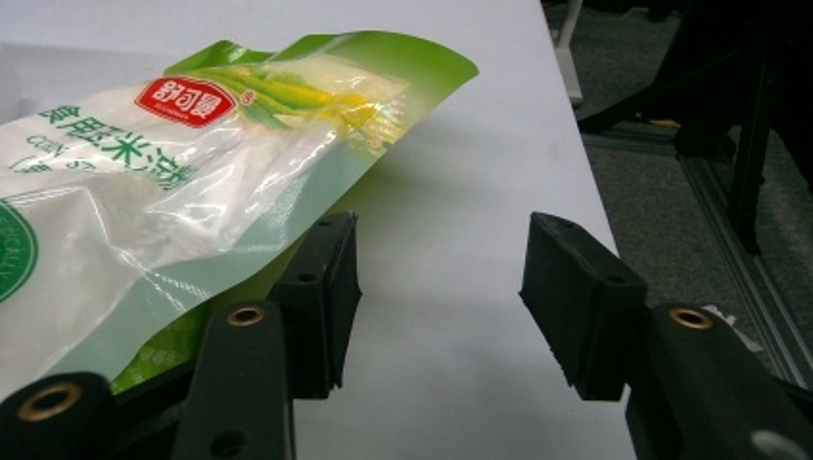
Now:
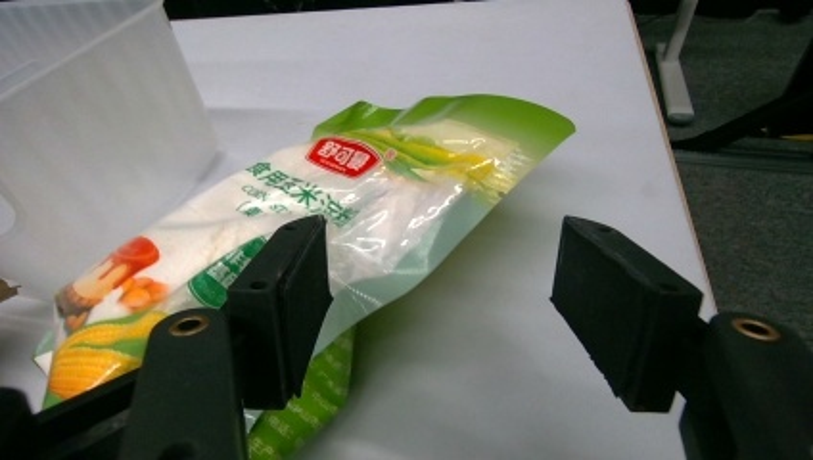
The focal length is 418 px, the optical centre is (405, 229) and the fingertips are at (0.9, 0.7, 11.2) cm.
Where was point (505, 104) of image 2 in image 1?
[397, 41]
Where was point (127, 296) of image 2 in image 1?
out of view
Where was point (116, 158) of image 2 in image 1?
out of view
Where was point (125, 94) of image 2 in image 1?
out of view
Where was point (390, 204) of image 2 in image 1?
[238, 158]
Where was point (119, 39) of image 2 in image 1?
out of view
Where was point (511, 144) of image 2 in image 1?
[400, 84]
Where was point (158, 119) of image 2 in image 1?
out of view
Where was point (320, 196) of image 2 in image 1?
[146, 150]
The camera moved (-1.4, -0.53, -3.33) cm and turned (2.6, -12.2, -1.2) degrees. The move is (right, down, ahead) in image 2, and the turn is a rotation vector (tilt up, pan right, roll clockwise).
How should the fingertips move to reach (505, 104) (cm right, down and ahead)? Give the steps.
In image 1: (397, 41)
Lens distortion: small
With the camera's turn undone = (397, 41) rotated by (-2.6, 12.2, 1.2) degrees = (490, 61)
Disparity in y = 61 − 104 = -43 px
Pixels from centre = 61 − 229 = -168 px
Depth = (focal length × move down − pixels from centre × move ahead) / disparity = (418 × (-0.53) − (-168) × (-3.33)) / (-43) = (-221.54 − 559.44) / (-43) = -780.98 / (-43) = 18.2 cm
Right of the camera = (x − centre x) × depth / focal length = (505 − 405) × 18.2 / 418 = 4.4 cm
Down from the camera = (y − centre y) × depth / focal length = (104 − 229) × 18.2 / 418 = -5.4 cm
From the fingertips = (right, down, depth) − fingertips = (4.4, -5.4, 18.2) − (0.9, 0.7, 11.2) = (3.5, -6.1, 7.0) cm
Between the fingers? no
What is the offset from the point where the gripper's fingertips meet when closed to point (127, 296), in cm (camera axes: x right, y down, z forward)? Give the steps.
In image 1: out of view, so can't triangulate
Depth by eye ≈ 13.1 cm
Right of the camera = (x − centre x) × depth / focal length = (127 − 405) × 13.1 / 418 = -8.7 cm
Down from the camera = (y − centre y) × depth / focal length = (296 − 229) × 13.1 / 418 = 2.1 cm
From the fingertips = (right, down, depth) − fingertips = (-8.7, 2.1, 13.1) − (0.9, 0.7, 11.2) = (-9.6, 1.4, 1.9) cm
Between the fingers? no
